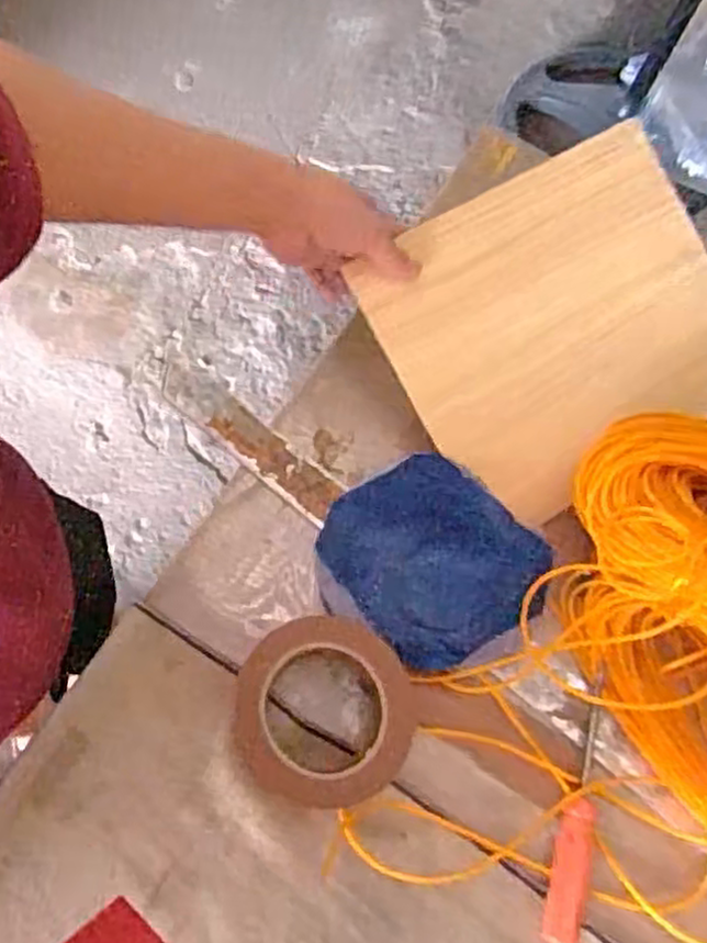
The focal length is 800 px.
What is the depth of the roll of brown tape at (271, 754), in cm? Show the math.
Opposite edges: (323, 614), (323, 810)
True size: about 13.0 cm
Apparent size = 810 - 614 = 196 px
Depth = focal length * true size / apparent size = 800 * 13.0 / 196 = 53.1 cm
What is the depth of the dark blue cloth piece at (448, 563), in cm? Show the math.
Opposite edges: (338, 496), (516, 629)
True size: about 15.9 cm
Apparent size = sqrt((516 - 338)^2 + (629 - 496)^2) = 222 px
Depth = focal length * true size / apparent size = 800 * 15.9 / 222 = 57.3 cm
